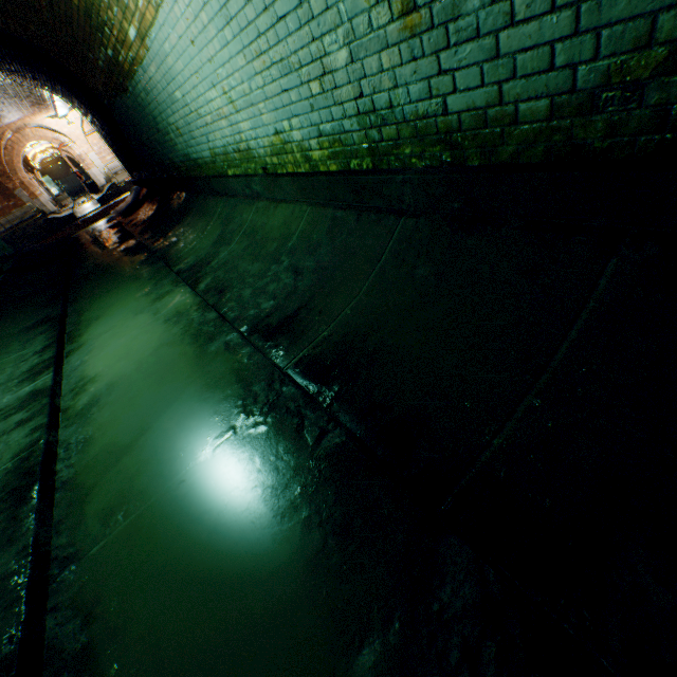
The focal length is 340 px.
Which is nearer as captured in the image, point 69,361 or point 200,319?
point 200,319

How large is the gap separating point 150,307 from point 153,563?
334 centimetres

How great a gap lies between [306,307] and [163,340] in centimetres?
179

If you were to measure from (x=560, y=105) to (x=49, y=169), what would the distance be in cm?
6087

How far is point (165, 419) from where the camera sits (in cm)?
246

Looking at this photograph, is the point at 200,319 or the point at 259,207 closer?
the point at 200,319

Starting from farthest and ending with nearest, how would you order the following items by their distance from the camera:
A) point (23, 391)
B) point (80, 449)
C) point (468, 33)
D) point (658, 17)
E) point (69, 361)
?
1. point (69, 361)
2. point (23, 391)
3. point (80, 449)
4. point (468, 33)
5. point (658, 17)

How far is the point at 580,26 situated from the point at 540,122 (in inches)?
13.1

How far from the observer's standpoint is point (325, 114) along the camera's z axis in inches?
101

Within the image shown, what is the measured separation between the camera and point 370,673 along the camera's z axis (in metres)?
1.09

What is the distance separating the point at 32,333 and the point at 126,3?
4327mm

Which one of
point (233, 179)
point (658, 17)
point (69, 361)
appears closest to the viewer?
point (658, 17)

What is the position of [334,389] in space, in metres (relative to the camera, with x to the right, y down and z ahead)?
(-0.02, 0.28, 1.87)

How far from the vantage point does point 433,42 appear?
1.65m

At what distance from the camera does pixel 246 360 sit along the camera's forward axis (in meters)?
2.63

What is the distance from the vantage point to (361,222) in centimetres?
262

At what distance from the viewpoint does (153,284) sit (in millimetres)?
4914

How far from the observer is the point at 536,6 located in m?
1.28

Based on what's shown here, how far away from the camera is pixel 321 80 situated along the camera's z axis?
2.37 meters

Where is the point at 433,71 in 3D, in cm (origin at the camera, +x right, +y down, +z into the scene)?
(49, -137, 174)

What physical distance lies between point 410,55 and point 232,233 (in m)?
3.15

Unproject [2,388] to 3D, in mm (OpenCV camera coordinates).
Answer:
(-3608, 540, 3637)

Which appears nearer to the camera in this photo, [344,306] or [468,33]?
[468,33]
